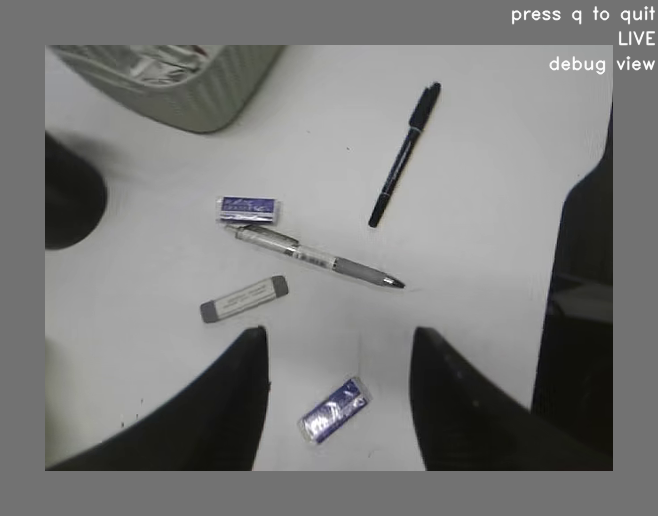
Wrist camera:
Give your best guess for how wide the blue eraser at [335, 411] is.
Approx. 2.0 cm
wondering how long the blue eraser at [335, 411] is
Approx. 5.5 cm
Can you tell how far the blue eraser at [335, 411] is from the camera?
Approx. 30.4 cm
